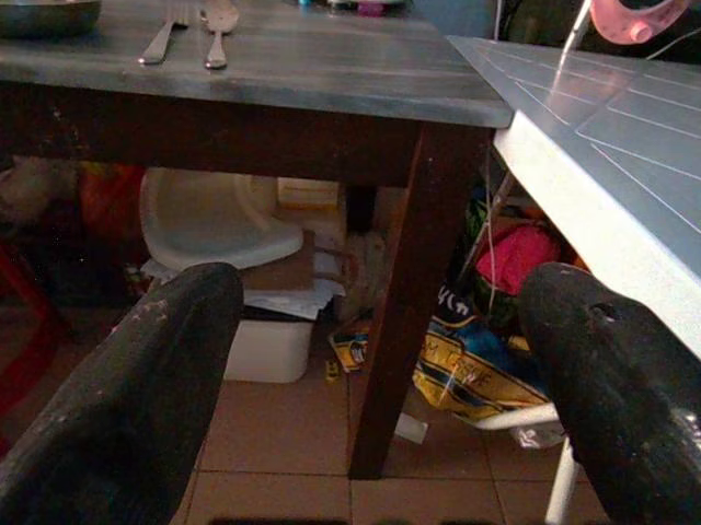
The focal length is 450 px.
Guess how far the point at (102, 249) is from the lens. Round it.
The depth is 96 cm.
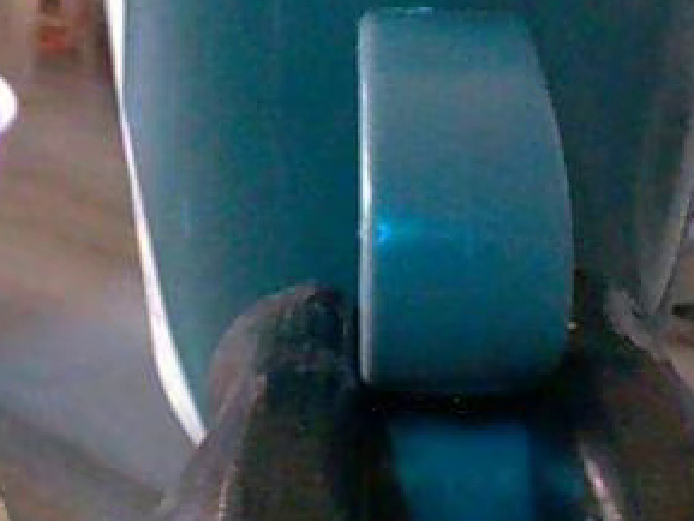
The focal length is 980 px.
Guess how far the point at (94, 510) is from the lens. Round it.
The depth is 23 cm.
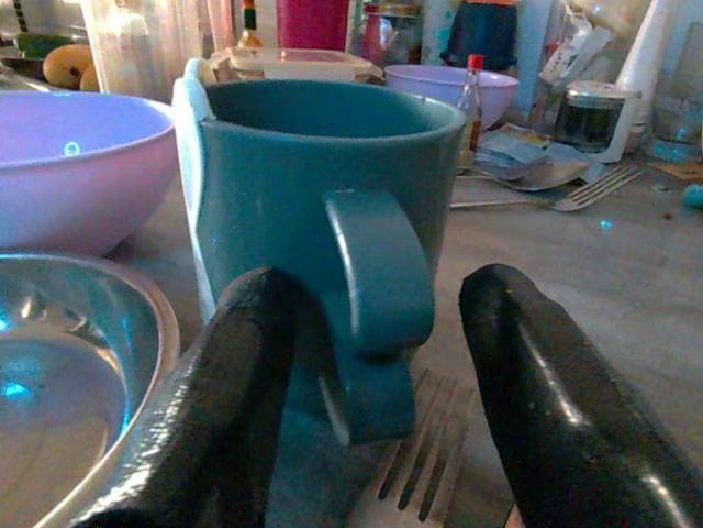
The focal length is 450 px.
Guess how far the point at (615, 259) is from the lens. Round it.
The depth is 27 cm.
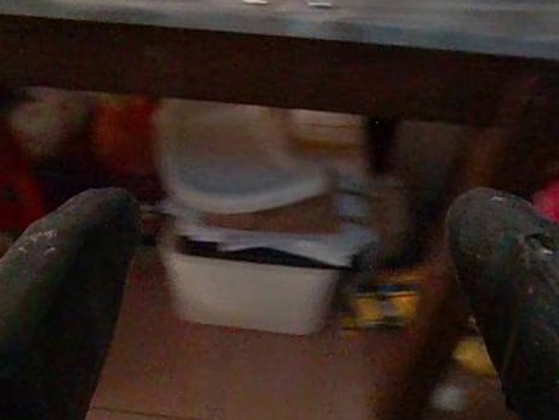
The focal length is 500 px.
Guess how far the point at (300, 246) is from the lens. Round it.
The depth is 85 cm.
